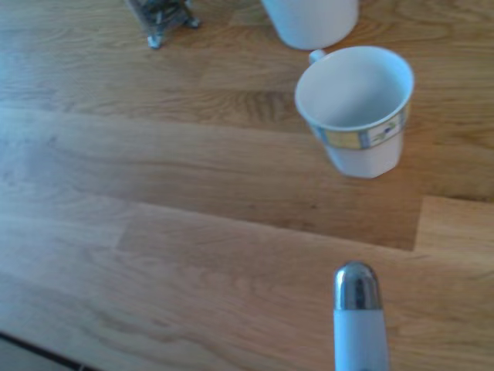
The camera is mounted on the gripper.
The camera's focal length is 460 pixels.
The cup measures 3.2 inches across.
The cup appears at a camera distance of 15.7 inches.
